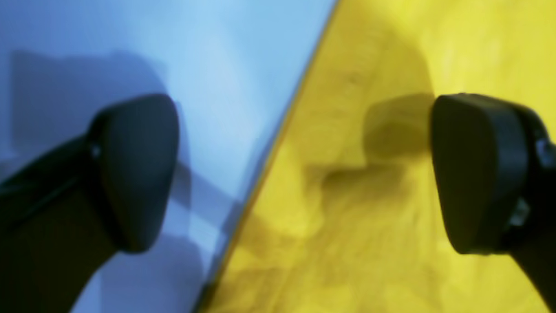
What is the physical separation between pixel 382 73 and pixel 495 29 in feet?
0.134

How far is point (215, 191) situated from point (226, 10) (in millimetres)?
59

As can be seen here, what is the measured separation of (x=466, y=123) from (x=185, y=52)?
0.086 m

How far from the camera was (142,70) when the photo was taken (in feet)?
0.401

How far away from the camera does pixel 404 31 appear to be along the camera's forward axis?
0.116 meters

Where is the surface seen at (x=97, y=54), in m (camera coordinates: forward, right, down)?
(0.122, -0.057, -0.033)

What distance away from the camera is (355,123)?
0.121 meters

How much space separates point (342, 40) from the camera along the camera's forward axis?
117 mm

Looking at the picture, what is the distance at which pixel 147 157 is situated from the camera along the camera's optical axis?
0.088 metres

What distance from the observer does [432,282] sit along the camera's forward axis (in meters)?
0.129

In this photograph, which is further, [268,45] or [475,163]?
[268,45]

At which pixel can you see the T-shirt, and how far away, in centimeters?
(517, 12), 11.4 centimeters

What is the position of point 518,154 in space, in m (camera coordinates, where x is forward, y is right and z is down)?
(0.064, 0.044, 0.000)

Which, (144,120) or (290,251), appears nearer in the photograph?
(144,120)

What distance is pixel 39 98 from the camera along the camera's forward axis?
126mm

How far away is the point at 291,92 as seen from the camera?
0.121 metres
